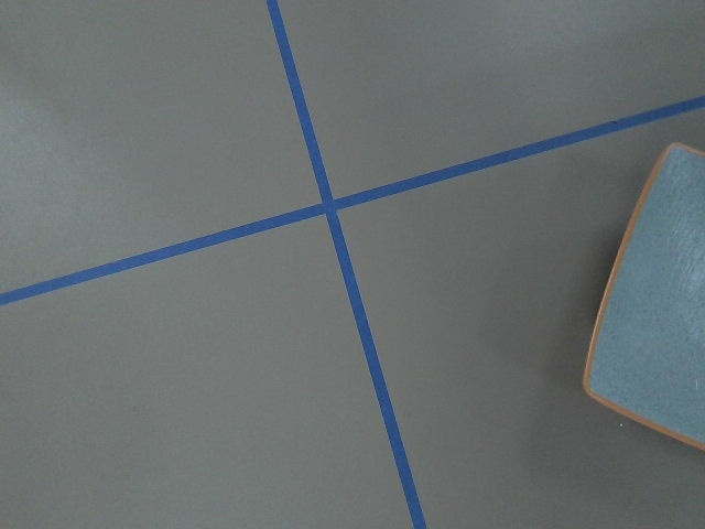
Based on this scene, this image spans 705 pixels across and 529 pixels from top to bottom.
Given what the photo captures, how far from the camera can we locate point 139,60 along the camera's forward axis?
1.568ft

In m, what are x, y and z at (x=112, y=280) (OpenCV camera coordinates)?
(-0.211, 0.012, 0.450)

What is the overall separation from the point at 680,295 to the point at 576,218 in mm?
104

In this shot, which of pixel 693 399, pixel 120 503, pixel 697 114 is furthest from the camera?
pixel 697 114

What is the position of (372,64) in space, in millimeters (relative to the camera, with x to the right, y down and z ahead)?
(19, -186, 472)

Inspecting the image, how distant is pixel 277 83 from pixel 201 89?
2.78 inches

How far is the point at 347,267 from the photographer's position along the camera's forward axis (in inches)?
17.60

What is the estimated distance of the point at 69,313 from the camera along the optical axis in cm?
44.7

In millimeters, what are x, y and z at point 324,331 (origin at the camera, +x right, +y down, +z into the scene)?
(-24, 56, 440)

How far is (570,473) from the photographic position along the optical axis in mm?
418

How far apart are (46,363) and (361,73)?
1.245 feet

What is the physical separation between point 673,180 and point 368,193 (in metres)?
0.24

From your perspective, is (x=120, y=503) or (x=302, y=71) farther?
(x=302, y=71)

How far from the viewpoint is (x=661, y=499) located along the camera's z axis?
0.41 m

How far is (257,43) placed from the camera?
0.48 m

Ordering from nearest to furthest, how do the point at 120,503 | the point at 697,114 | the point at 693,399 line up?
the point at 693,399 < the point at 120,503 < the point at 697,114

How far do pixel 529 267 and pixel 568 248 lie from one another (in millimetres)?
38

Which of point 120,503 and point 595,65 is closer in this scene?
point 120,503

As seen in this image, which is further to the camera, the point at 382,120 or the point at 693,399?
the point at 382,120

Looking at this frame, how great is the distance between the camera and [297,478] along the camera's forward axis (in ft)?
1.39

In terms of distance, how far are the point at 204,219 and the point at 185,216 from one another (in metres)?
0.02

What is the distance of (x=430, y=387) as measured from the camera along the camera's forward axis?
43.1 centimetres

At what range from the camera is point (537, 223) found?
44.7 centimetres
